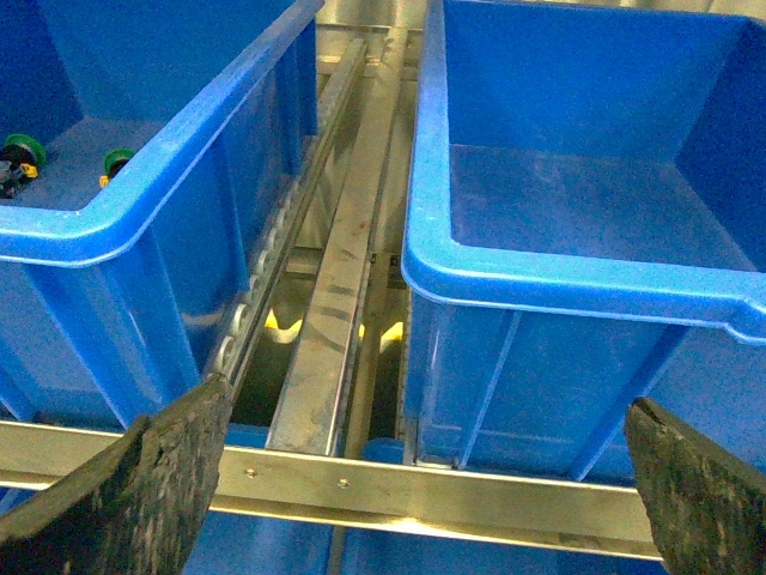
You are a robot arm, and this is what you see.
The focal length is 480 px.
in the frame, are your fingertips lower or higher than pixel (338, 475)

The fingertips are higher in the frame.

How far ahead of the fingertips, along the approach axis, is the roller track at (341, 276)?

Still 0.272 m.

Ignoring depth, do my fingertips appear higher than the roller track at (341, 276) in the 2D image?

No.

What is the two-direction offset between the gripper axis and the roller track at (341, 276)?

Go 0.042 m to the left and 0.116 m down.

